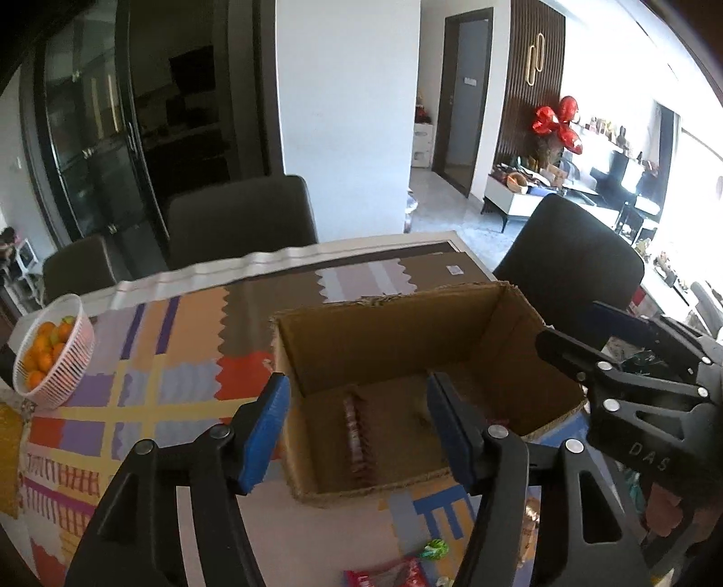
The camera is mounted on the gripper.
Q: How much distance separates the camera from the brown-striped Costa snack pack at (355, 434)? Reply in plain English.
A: The brown-striped Costa snack pack at (355, 434) is at a depth of 276 mm.
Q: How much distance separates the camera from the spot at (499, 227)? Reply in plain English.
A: The spot at (499, 227) is at a depth of 2167 mm.
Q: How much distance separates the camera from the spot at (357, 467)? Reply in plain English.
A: The spot at (357, 467) is at a depth of 255 mm.
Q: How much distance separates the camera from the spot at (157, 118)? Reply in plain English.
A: The spot at (157, 118) is at a depth of 2035 mm.
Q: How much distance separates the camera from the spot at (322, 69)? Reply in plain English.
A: The spot at (322, 69) is at a depth of 803 mm.
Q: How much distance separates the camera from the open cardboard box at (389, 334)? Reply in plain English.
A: The open cardboard box at (389, 334) is at a depth of 264 mm.
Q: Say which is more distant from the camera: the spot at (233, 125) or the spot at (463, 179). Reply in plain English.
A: Ranking the spot at (233, 125) and the spot at (463, 179) by depth, the farther comes out as the spot at (463, 179).
